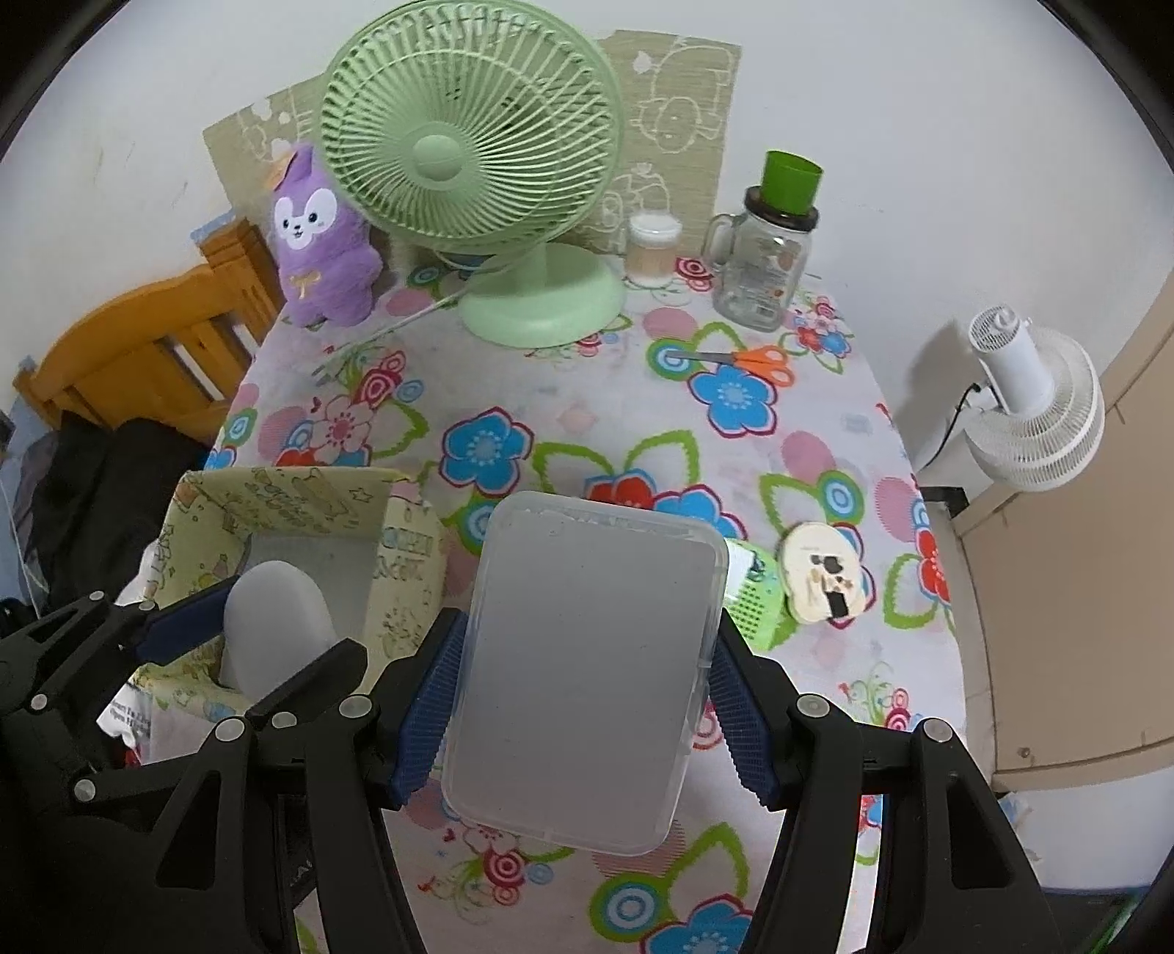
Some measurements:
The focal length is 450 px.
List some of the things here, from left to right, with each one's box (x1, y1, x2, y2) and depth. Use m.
- yellow patterned storage box: [132, 467, 445, 720], 0.258 m
- purple plush toy: [274, 143, 383, 327], 0.376 m
- small white-lidded jar: [625, 211, 682, 288], 0.400 m
- orange scissors: [663, 346, 795, 387], 0.405 m
- green plastic object: [760, 150, 823, 216], 0.283 m

